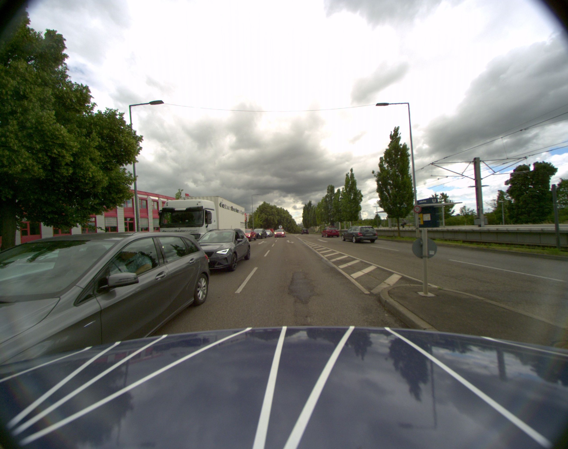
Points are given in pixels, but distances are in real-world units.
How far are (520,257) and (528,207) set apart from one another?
38.4 metres

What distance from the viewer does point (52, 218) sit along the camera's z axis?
9430mm

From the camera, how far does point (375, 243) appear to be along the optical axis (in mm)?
16216

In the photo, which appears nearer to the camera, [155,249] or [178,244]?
[155,249]

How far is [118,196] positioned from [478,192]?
93.9ft

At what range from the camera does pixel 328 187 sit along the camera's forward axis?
41.3 m

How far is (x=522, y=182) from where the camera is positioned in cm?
3318

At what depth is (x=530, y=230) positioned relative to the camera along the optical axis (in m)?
12.7

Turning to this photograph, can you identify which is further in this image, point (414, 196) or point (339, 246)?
point (414, 196)

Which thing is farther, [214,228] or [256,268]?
[214,228]

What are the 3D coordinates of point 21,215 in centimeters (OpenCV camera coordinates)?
(-1425, -59, 1077)

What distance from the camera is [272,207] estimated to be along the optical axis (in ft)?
230

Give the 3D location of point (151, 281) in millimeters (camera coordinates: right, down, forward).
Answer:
(-1854, 755, 2762)

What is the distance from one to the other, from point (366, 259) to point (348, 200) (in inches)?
836

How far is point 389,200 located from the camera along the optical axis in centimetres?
1819

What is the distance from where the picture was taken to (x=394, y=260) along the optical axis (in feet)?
28.6

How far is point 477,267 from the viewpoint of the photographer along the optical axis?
692 cm

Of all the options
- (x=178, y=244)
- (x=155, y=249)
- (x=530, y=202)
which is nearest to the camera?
(x=155, y=249)

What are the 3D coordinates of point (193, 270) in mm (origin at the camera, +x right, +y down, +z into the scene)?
(-1751, 841, 3807)

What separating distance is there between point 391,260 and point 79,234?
32.4 m

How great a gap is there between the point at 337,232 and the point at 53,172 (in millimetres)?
24735

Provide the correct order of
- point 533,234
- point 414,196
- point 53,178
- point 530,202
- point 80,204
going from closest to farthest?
point 53,178 < point 80,204 < point 533,234 < point 414,196 < point 530,202

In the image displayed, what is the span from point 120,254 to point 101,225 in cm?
3099
